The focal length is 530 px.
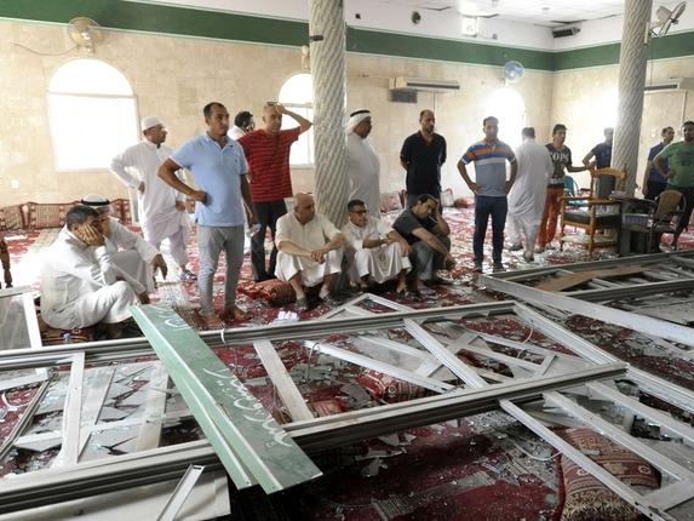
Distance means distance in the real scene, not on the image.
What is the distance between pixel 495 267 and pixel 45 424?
16.0 feet

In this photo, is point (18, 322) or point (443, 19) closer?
point (18, 322)

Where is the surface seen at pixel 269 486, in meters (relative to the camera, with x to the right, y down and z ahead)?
(-0.23, 0.68, 1.59)

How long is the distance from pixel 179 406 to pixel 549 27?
14721 mm

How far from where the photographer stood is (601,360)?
2.85m

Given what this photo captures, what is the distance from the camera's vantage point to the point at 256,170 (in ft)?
17.0

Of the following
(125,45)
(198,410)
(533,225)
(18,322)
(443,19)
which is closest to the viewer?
(198,410)

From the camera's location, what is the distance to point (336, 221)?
18.1 ft

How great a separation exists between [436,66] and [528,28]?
311cm

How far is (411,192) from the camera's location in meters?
6.03

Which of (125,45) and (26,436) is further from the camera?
(125,45)

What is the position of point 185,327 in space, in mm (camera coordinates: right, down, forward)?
(-889, 371, 2931)

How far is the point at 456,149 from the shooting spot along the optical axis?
13.5 metres

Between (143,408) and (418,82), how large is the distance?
10.9 m

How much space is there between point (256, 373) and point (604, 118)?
41.4 feet

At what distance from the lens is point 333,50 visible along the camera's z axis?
17.5 feet

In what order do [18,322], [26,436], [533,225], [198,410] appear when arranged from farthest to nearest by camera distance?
[533,225] → [18,322] → [26,436] → [198,410]

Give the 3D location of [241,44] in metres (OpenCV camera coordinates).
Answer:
(-2.05, -4.19, 10.32)

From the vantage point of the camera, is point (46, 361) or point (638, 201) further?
point (638, 201)

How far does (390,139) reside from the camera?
12.5 meters

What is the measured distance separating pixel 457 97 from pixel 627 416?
1177cm

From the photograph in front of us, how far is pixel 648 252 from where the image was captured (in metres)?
7.06

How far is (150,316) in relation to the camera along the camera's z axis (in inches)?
122
